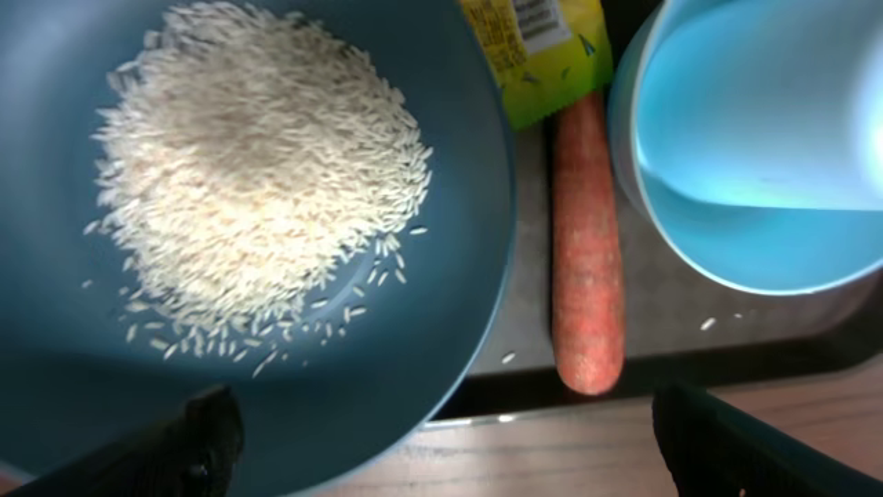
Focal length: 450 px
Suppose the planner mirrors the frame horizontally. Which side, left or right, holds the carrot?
Left
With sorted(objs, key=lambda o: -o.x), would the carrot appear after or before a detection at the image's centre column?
Before
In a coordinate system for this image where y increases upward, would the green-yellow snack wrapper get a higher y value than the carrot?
Yes
